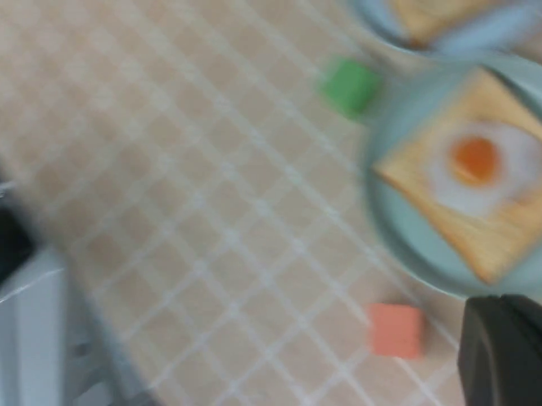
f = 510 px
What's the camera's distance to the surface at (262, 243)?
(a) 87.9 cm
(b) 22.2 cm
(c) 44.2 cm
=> c
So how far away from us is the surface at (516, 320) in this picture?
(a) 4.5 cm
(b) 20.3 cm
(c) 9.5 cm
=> c
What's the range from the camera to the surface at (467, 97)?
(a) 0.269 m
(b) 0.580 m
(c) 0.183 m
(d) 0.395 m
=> d
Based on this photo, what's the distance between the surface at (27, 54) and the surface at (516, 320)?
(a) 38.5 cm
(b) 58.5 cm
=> b
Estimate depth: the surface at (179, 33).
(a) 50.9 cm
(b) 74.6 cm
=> a
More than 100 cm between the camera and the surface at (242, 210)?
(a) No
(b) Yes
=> a
